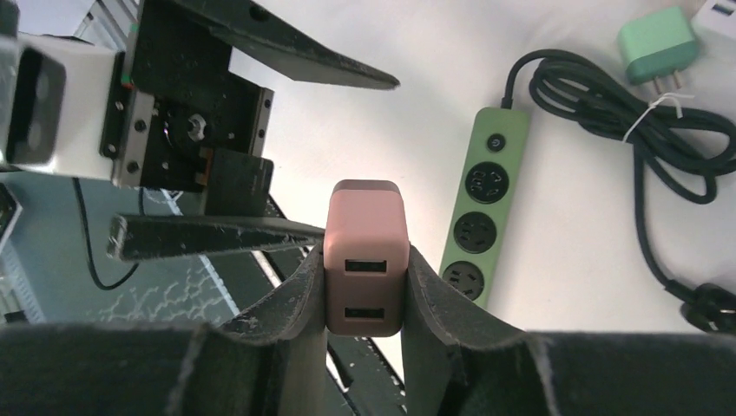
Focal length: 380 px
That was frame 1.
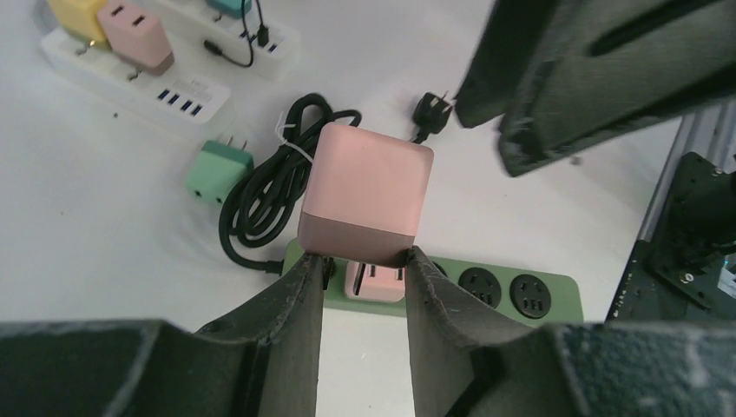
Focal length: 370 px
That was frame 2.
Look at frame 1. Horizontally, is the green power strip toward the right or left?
right
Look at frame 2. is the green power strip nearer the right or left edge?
right
